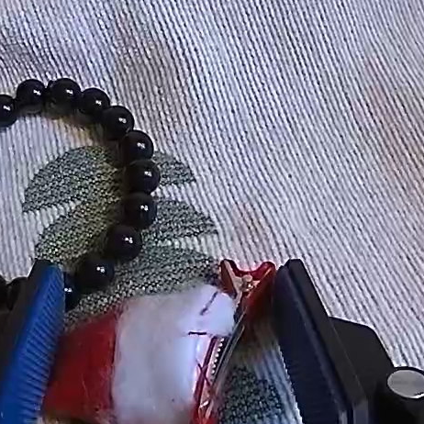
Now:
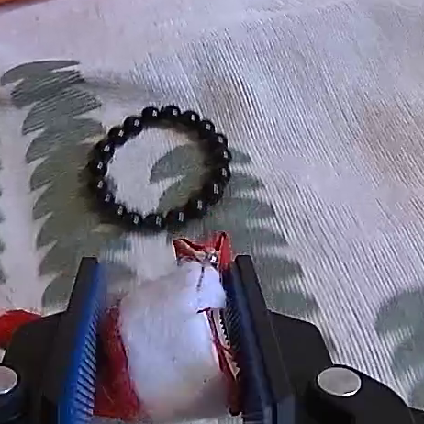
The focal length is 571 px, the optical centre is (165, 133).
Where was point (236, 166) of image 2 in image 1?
[168, 189]
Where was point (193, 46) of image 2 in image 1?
out of view
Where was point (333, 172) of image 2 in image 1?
[333, 202]
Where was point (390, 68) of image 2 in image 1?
[419, 27]
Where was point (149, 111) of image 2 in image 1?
[28, 88]
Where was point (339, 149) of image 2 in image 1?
[342, 160]
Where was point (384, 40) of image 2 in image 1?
out of view
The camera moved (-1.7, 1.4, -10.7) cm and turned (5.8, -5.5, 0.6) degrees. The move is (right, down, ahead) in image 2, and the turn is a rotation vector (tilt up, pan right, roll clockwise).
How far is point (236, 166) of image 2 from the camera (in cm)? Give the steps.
In image 1: (168, 189)
Lens distortion: small
Without the rotation = (168, 189) rotated by (-5.8, 5.5, -0.6) degrees = (224, 248)
Disparity in y = 248 - 166 = 82 px
Pixels from centre = 248 - 133 = 115 px
Depth = (focal length * move down - pixels from centre * move ahead) / disparity = (571 * 1.4 - 115 * (-10.7)) / 82 = (799.4 - (-1230.5)) / 82 = 2029.9 / 82 = 24.8 cm
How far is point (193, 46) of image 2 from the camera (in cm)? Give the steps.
In image 1: out of view, so can't triangulate
Depth ≈ 28.0 cm
